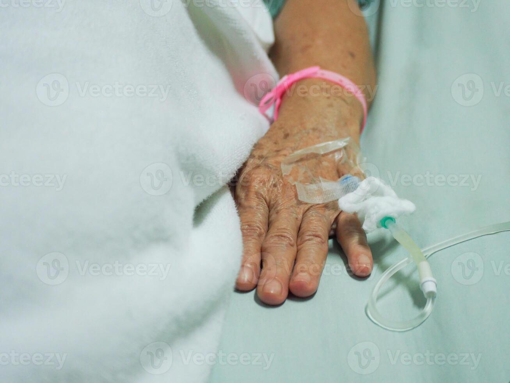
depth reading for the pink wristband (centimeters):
45.2
